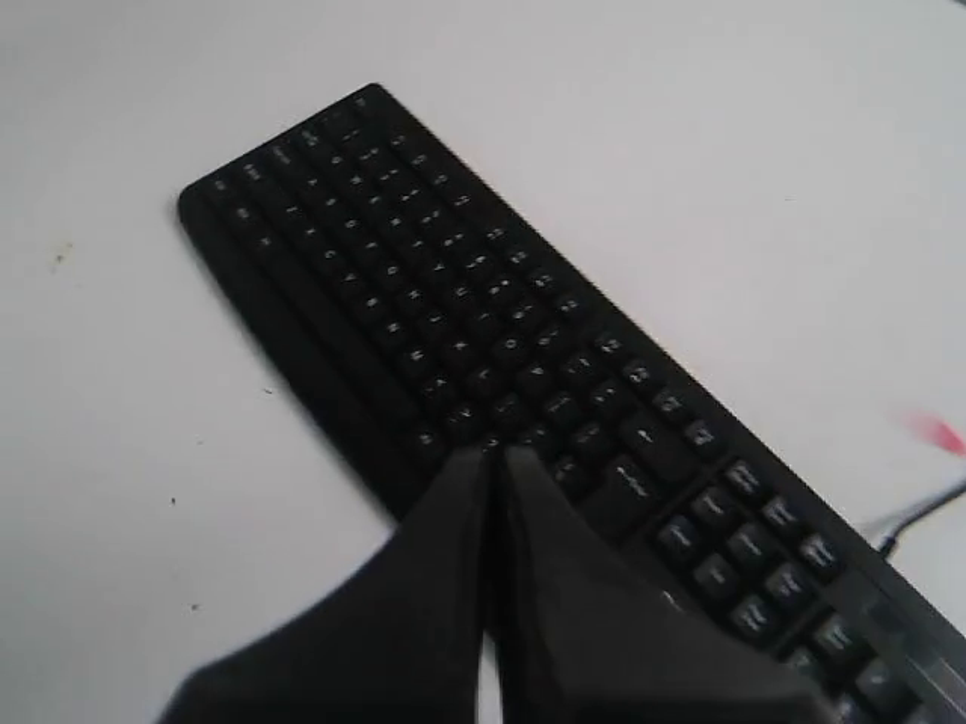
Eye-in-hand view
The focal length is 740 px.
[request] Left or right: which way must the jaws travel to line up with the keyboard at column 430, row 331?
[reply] I'm going with left.
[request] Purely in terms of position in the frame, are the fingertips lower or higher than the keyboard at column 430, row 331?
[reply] The fingertips are lower in the frame.
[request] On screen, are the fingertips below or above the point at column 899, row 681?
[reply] The fingertips appear above the point at column 899, row 681 in the photo.
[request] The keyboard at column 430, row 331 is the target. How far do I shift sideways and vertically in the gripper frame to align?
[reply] Shift 23 mm left and 50 mm down.
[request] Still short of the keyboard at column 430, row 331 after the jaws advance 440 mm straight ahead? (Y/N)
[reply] N
